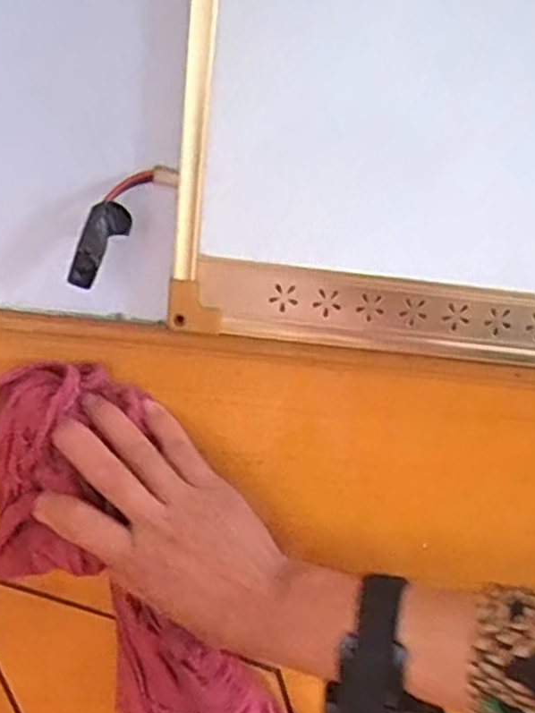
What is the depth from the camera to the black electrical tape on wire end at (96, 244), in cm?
37.6
